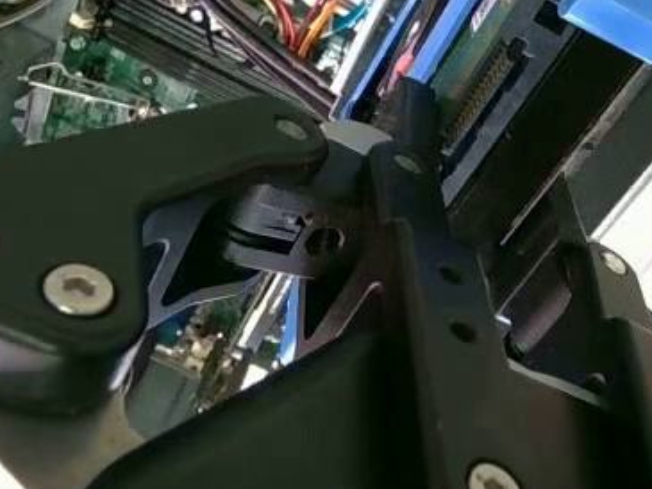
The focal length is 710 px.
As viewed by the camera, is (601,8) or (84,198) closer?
(84,198)

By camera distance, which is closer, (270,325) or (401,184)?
(401,184)

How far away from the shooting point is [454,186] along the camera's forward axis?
0.132 metres

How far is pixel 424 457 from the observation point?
0.066 m

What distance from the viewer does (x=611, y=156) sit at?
221 mm

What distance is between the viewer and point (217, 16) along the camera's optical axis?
32.1 cm

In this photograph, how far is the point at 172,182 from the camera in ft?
0.295

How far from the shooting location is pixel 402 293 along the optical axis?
0.084 m

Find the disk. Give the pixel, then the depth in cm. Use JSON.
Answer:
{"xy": [508, 40], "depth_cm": 12.1}

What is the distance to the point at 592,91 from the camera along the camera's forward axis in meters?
0.118

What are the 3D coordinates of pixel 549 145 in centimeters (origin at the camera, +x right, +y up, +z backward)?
(4.1, 1.8, -12.5)

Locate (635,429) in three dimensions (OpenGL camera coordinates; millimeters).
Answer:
(36, -22, -81)

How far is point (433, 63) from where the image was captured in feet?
0.490

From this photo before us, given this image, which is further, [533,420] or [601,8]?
[601,8]

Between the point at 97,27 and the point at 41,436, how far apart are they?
36.2 cm

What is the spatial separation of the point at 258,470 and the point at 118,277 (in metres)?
0.024

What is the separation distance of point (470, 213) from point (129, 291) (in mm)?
76

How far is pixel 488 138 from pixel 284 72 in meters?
0.212
